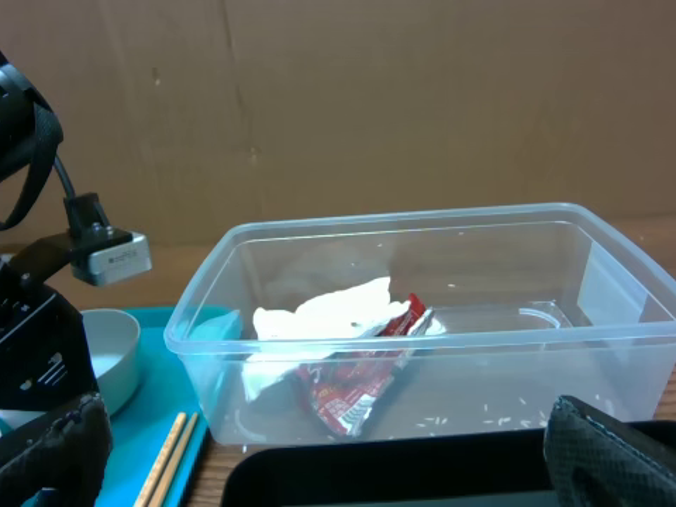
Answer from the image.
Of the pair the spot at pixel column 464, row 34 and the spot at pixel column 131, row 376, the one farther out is the spot at pixel column 464, row 34.
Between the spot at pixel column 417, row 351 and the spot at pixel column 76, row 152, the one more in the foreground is the spot at pixel column 417, row 351.
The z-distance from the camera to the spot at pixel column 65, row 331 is 266 millimeters.
